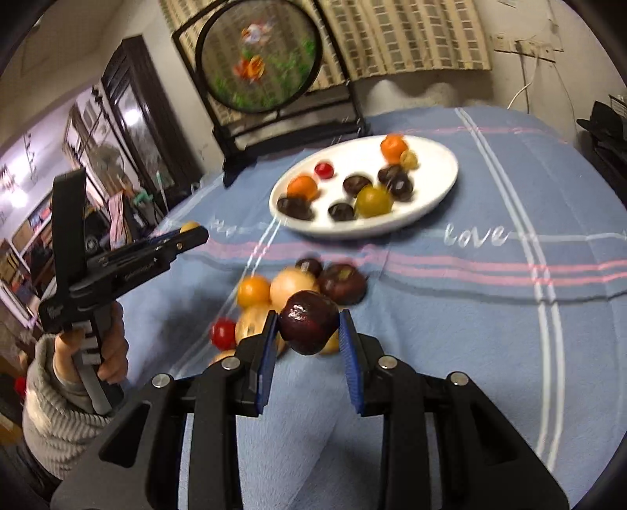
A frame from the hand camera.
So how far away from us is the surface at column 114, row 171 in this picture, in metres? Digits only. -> 1.587
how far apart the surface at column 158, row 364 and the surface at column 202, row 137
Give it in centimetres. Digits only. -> 160.1
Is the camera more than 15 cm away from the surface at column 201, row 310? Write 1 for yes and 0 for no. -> 1
